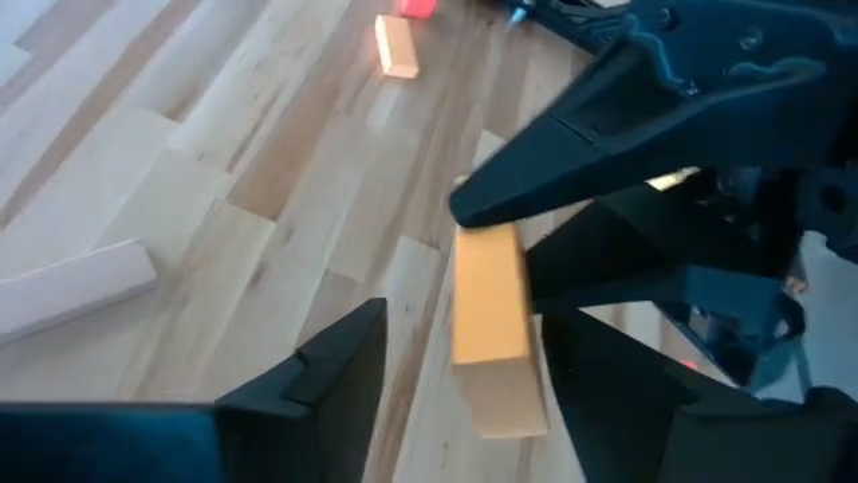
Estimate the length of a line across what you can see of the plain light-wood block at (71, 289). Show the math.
Physical size ≈ 3.4 cm
Edges: (62, 261), (80, 315)
Apparent size = √((80 − 62)² + (315 − 261)²) = 57 px
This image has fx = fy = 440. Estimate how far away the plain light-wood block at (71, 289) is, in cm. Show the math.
Depth = focal length × physical size ÷ apparent size = 440 × 3.4 ÷ 57 = 26.2 cm
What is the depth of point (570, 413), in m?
0.090
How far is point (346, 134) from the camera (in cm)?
36.4
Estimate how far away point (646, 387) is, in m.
0.066
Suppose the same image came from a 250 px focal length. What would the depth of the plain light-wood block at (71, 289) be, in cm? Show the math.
Depth = focal length × physical size ÷ apparent size = 250 × 3.4 ÷ 57 = 14.9 cm
